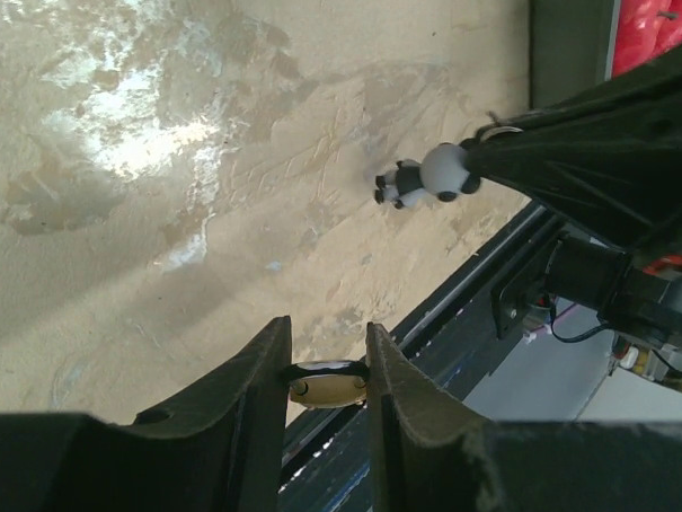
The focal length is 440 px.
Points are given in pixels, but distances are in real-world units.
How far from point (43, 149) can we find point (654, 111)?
199mm

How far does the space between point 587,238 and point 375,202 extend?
1.035ft

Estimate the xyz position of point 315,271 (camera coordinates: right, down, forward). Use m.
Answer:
(-0.014, 0.008, 0.246)

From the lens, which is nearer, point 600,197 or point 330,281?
point 600,197

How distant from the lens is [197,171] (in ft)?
0.59

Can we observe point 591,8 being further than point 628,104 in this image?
Yes

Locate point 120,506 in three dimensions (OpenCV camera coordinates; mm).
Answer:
(-21, 24, 42)

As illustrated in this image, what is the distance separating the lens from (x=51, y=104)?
14.1 cm

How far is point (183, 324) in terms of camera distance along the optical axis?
0.20 meters

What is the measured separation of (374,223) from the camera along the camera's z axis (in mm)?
265

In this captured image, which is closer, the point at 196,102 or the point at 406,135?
the point at 196,102

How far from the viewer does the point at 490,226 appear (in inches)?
14.44

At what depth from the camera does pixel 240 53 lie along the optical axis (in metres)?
0.18

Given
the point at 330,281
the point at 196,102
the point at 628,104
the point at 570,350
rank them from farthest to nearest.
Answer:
1. the point at 570,350
2. the point at 330,281
3. the point at 196,102
4. the point at 628,104

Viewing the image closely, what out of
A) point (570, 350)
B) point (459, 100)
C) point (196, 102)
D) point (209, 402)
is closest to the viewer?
point (209, 402)

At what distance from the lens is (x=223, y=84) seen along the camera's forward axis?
0.577 feet

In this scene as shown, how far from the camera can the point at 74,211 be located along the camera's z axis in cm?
15.6

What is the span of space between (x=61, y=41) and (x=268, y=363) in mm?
121

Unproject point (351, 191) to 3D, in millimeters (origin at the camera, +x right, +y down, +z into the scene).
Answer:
(6, -36, 244)

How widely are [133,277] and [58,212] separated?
3.8 centimetres

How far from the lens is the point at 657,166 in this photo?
0.15m

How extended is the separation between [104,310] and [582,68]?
0.31m

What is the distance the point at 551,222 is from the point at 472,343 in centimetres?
15.1
